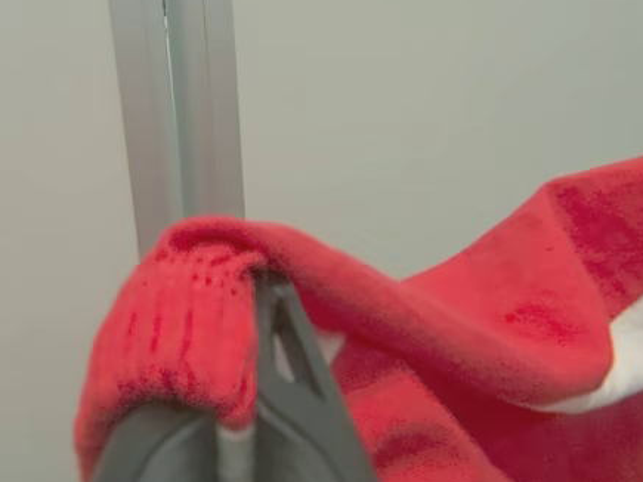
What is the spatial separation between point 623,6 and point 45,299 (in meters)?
0.470

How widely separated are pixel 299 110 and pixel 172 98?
8.5cm

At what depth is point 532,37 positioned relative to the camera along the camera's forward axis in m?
0.533

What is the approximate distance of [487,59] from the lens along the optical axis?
51.7 cm

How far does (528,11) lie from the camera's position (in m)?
0.526

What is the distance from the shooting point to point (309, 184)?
18.32 inches

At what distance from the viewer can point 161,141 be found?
0.401 metres

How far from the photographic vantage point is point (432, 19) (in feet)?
1.592

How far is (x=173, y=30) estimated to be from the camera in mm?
396

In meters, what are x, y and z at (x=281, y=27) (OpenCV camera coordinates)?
(-0.024, -0.128, 0.429)

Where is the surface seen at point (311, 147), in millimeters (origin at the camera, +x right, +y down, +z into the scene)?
(-7, -60, 460)

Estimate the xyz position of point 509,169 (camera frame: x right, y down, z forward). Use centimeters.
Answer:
(13.5, -5.3, 55.2)

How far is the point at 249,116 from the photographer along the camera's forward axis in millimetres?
430

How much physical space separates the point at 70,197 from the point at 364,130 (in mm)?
198

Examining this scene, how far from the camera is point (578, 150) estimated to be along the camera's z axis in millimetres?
584

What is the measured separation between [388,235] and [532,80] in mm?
157
